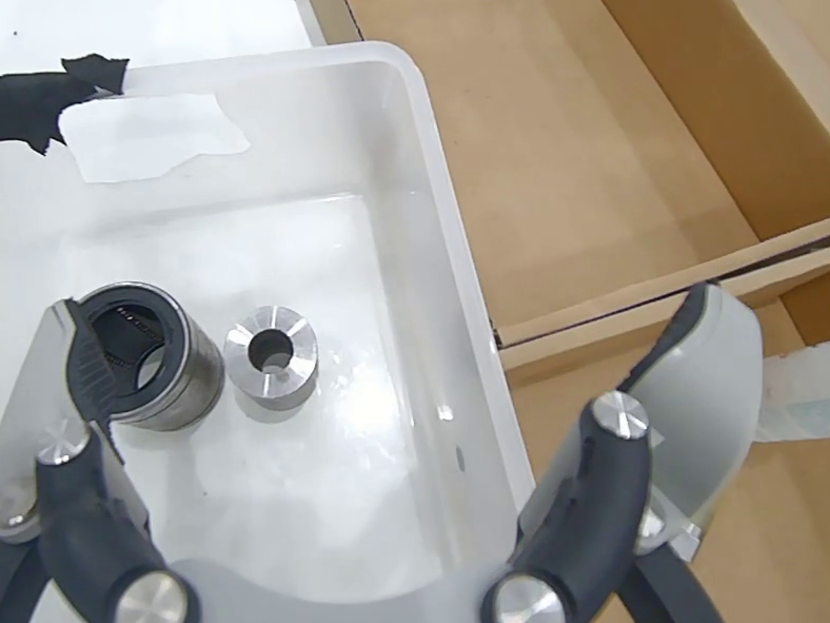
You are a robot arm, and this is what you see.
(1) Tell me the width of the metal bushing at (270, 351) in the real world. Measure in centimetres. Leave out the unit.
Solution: 3.7
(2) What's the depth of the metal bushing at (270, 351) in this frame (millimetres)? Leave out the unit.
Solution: 217
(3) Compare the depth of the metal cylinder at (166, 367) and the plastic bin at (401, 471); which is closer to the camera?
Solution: metal cylinder
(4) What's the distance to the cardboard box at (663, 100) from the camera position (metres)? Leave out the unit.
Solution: 0.321
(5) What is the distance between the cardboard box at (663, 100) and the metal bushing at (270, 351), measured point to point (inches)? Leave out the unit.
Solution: 11.8
